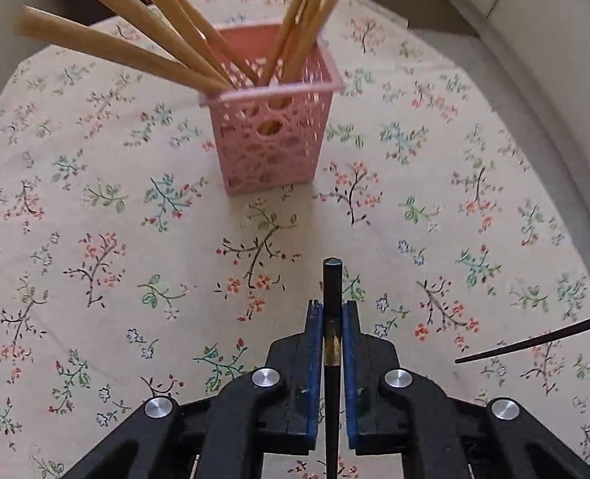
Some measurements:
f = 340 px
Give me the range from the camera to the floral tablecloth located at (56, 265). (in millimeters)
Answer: Roughly 216 millimeters.
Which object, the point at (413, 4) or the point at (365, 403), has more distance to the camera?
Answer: The point at (413, 4).
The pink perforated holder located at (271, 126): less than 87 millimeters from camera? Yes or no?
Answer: No.
